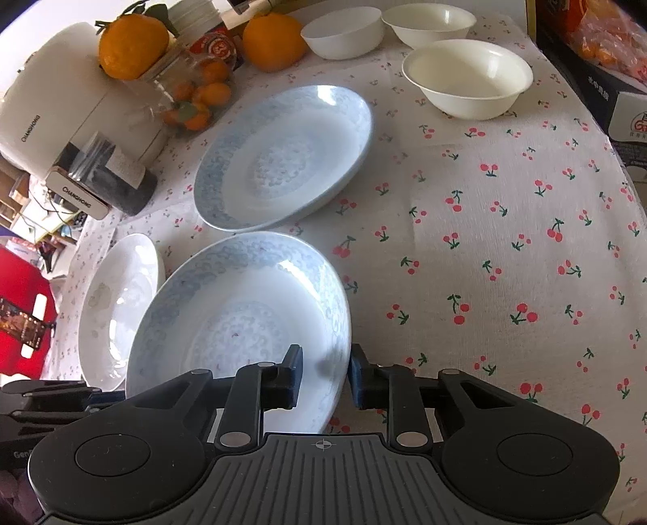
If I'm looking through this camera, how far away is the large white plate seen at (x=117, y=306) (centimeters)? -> 29cm
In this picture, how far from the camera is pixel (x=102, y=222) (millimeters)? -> 408mm
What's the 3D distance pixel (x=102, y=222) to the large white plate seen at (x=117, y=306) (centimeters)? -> 22cm
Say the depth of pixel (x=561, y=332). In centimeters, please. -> 14cm
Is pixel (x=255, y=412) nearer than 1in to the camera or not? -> nope
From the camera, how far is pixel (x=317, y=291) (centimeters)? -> 17cm
